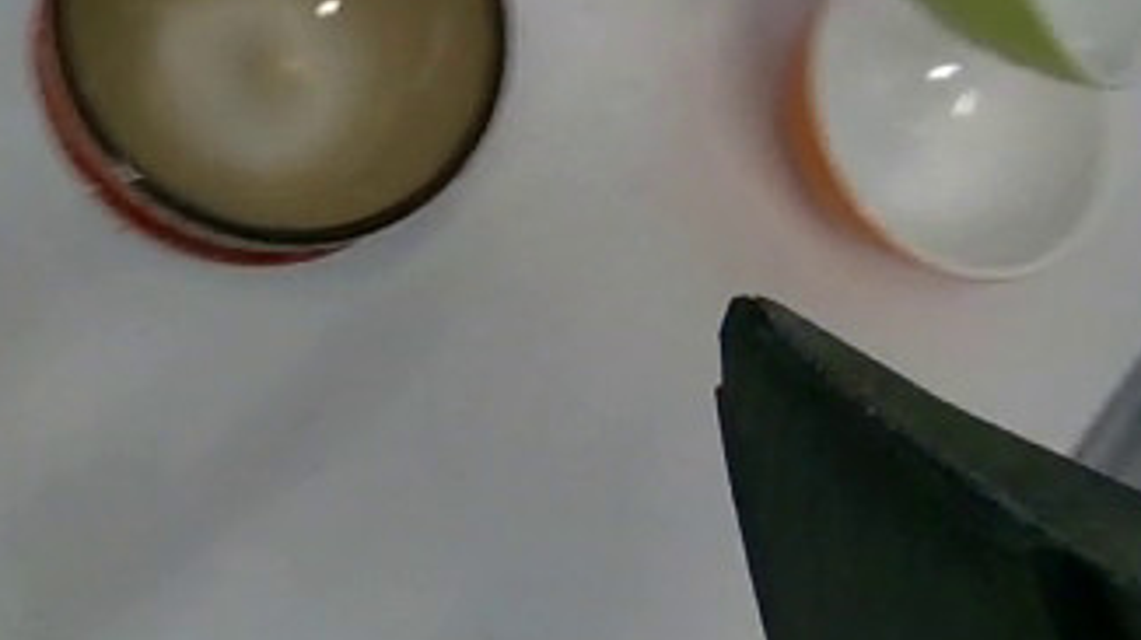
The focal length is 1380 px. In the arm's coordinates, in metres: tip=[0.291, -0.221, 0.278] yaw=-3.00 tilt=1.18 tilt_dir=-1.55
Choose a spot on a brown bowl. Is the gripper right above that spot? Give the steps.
Brown bowl: at (267, 43)
Where the gripper would land: (104, 464)
Error right in the picture ≈ 0.032 m
Error up in the picture ≈ 0.112 m
Picture right, in the arm's axes = (cos(yaw), sin(yaw)) = (cos(-3.00), sin(-3.00)) = (-0.990, -0.141)
Picture up, in the arm's axes = (-sin(yaw), cos(yaw)) = (0.141, -0.990)
Move = error right × picture right + error up × picture up = 0.032 × (-0.990, -0.141) + 0.112 × (0.141, -0.990) = (-0.016, -0.115) m
Goal = tip + move = (0.291, -0.221) + (-0.016, -0.115) = (0.275, -0.336) m
Length of the move = √((-0.016)² + (-0.115)²) = 0.116 m
Lined up (within 0.02 m)? 0.116 ≥ 0.02, so no
